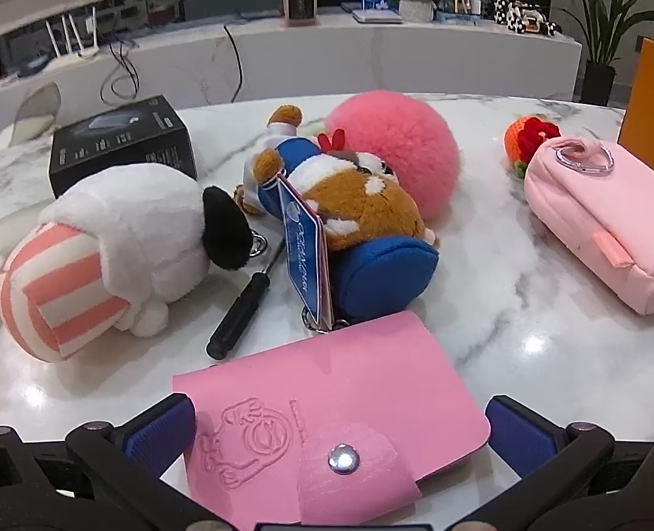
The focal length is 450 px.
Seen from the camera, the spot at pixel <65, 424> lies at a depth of 159 millimetres.
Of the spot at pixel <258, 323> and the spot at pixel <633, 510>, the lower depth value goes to the spot at pixel <633, 510>.
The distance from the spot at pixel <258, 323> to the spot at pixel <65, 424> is 99 millimetres.
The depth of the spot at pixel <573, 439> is 86 millimetres.
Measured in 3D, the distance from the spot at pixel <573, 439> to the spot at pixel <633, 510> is 36 millimetres.
